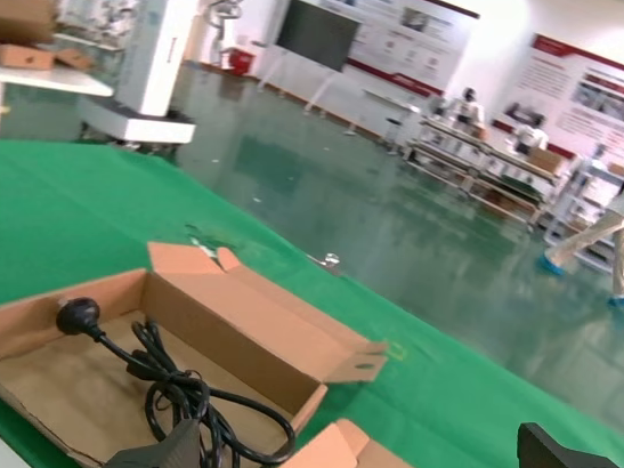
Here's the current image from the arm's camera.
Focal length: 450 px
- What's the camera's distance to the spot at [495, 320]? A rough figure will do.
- roughly 3.1 meters
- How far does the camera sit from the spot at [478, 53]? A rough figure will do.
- roughly 6.0 meters
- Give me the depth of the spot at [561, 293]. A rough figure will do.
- roughly 4.2 meters
